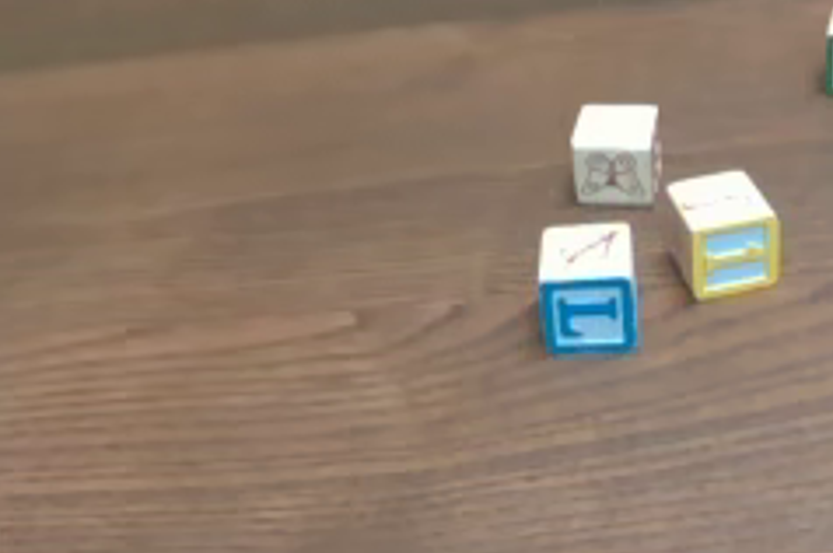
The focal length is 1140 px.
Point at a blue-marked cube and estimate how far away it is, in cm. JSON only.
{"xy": [589, 295], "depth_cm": 36.2}
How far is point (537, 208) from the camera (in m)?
0.455
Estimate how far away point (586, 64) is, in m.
0.560
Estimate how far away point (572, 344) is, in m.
0.373
